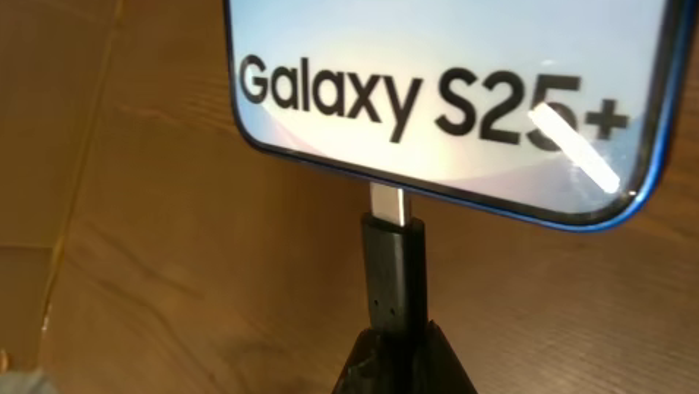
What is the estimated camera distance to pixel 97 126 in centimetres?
81.1

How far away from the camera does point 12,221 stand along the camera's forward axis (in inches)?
30.77

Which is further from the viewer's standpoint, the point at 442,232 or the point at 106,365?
the point at 106,365

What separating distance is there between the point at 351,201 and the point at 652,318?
241 mm

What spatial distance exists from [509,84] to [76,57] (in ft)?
2.906

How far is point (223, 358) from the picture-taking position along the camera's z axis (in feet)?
1.653

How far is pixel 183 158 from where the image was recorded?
61.1cm

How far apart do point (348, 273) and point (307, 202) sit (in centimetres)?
8.4

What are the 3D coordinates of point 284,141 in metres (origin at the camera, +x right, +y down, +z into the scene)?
(-0.012, -0.010, 0.089)

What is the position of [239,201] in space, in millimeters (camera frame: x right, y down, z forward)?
(-117, 5, 522)

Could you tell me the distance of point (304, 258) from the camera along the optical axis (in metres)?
0.443

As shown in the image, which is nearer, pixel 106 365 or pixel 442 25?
pixel 442 25

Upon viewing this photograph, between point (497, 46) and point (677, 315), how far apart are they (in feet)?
0.837

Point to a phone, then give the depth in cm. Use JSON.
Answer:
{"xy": [465, 19], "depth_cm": 6.5}

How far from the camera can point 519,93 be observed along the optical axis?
0.205ft

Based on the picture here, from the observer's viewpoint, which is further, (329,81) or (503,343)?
(503,343)

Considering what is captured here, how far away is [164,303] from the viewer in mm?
593

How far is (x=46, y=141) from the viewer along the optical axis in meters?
0.787
